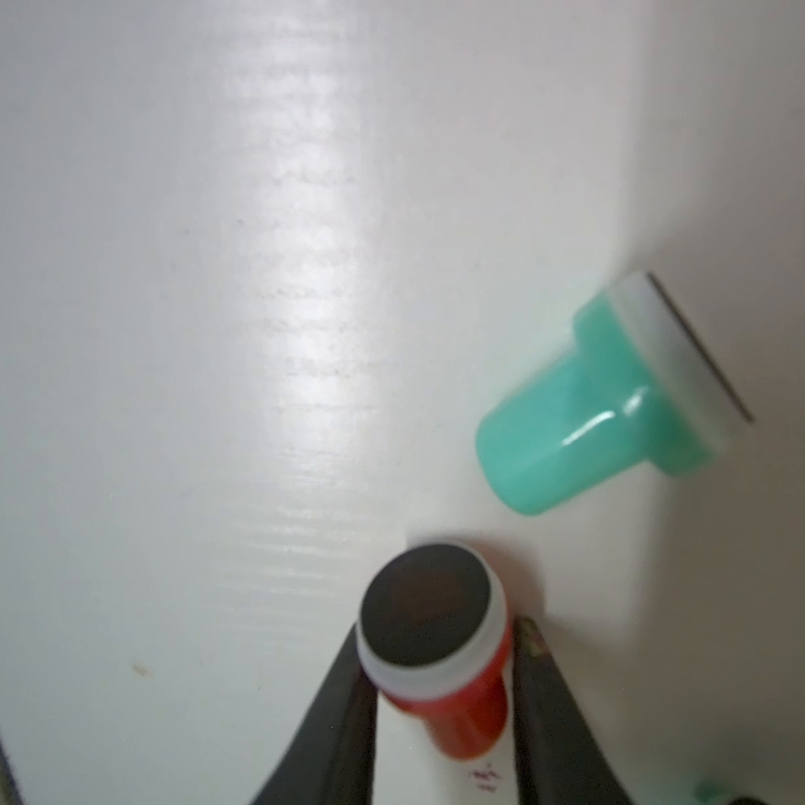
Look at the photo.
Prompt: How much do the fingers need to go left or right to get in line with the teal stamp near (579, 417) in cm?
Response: right by 1.8cm

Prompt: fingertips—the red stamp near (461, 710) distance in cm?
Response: 2.3cm

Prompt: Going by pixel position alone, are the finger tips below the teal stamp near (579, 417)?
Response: yes

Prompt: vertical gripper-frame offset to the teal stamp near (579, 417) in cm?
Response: up by 5.8cm

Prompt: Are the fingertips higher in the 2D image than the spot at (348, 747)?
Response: yes

